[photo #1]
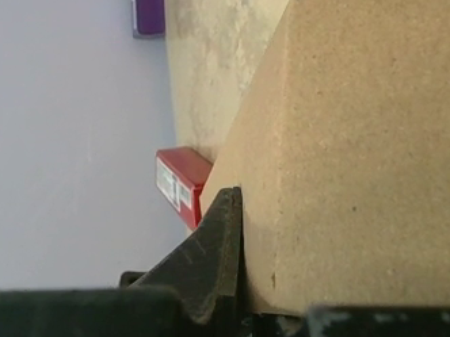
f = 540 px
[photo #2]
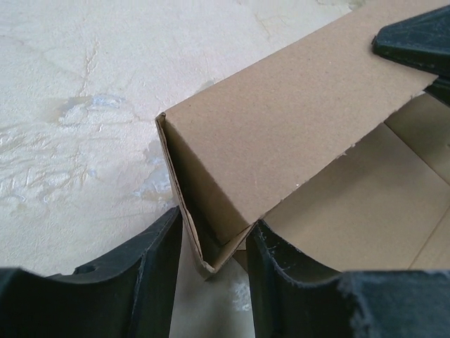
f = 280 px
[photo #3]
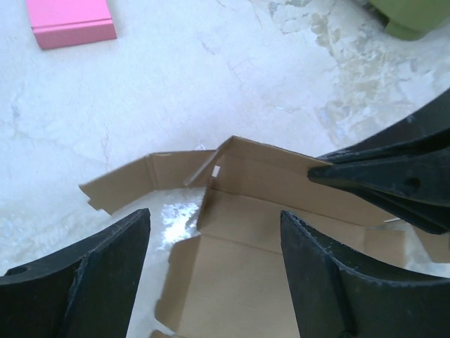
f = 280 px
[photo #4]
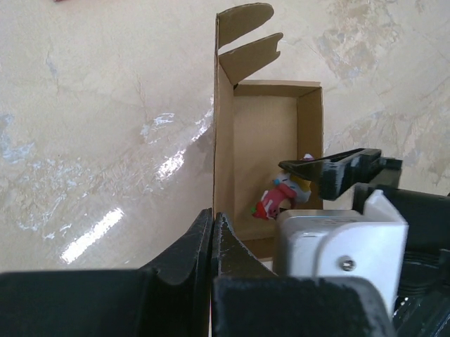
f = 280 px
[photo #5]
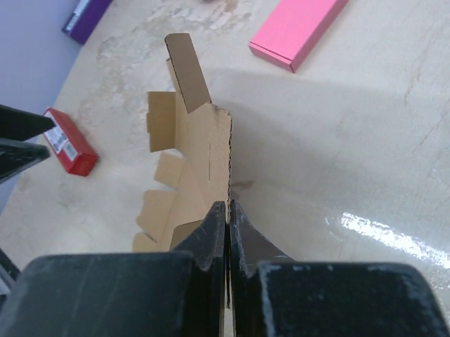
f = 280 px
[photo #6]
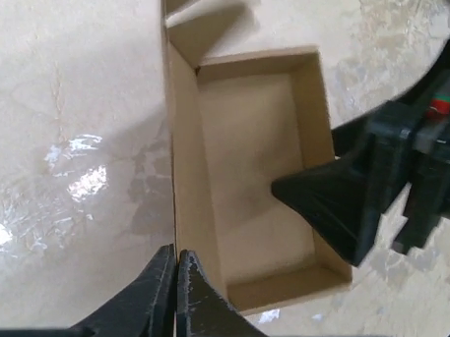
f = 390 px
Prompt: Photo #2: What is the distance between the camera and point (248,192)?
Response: It's about 84 millimetres away.

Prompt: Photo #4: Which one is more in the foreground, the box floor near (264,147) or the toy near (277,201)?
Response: It looks like the toy is nearer.

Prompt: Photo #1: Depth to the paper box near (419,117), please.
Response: It's 77 millimetres away.

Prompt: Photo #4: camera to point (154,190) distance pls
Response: About 315 millimetres.

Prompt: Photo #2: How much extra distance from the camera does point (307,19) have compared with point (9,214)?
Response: I'd say 155 millimetres.

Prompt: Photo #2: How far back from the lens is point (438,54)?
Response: 109 millimetres from the camera.

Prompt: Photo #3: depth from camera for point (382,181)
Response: It's 124 millimetres away.

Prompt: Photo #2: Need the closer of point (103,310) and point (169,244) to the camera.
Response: Point (103,310) is nearer.

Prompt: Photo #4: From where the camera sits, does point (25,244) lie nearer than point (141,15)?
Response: Yes

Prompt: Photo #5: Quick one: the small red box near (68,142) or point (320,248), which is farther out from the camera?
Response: The small red box near (68,142) sits farther back.

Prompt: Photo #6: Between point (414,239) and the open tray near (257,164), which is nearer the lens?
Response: Should be point (414,239).

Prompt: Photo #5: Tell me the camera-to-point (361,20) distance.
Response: It's roughly 368 millimetres from the lens.

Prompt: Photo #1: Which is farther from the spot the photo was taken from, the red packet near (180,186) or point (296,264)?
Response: It's the red packet near (180,186).

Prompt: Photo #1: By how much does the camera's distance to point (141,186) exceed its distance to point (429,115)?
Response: 694 millimetres behind.

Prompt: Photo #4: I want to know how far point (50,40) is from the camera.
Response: The camera is 307 millimetres from point (50,40).

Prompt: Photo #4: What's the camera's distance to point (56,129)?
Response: Point (56,129) sits about 300 millimetres away.

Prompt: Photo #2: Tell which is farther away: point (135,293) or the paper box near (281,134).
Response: The paper box near (281,134).

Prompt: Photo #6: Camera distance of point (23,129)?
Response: It's 282 millimetres away.

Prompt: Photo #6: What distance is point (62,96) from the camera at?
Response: It's roughly 295 millimetres from the lens.

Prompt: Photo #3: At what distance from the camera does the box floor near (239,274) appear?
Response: I'd say 264 millimetres.

